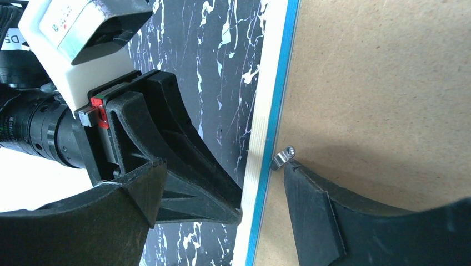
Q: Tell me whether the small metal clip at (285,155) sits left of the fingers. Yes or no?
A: No
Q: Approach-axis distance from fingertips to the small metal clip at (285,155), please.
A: The small metal clip at (285,155) is 0.5 cm ahead.
